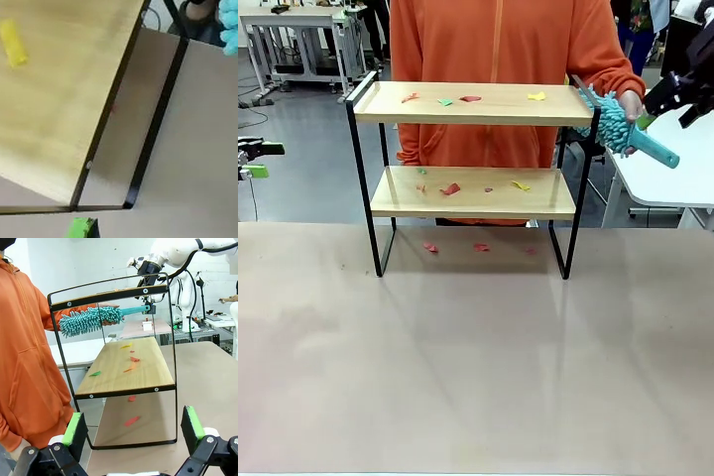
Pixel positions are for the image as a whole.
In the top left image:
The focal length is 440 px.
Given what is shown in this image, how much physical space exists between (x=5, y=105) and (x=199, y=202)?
0.755 feet

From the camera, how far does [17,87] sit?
36.3 cm

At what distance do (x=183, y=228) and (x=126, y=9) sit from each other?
24.7 cm

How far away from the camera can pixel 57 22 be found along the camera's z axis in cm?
36.2

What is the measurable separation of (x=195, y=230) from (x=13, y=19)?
11.16 inches

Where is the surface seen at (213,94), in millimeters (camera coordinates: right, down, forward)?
(104, -27, 473)

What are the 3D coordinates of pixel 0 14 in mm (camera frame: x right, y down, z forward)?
(-110, -93, 382)

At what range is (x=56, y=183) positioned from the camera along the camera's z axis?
1.109 feet

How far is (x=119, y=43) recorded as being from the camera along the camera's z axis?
34.2 centimetres

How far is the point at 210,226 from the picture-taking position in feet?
1.482

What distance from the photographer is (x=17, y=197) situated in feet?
1.732

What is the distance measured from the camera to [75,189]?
333mm

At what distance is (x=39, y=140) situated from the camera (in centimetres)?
34.8

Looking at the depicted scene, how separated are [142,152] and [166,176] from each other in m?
0.038

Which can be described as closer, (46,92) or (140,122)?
(46,92)

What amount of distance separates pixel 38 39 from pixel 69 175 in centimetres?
11.9

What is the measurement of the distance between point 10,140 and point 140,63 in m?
0.206

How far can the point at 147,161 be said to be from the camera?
48.4 centimetres

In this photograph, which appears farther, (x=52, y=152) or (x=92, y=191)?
(x=92, y=191)

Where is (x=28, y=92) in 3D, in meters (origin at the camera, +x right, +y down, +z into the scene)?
(-0.076, -0.021, 0.359)
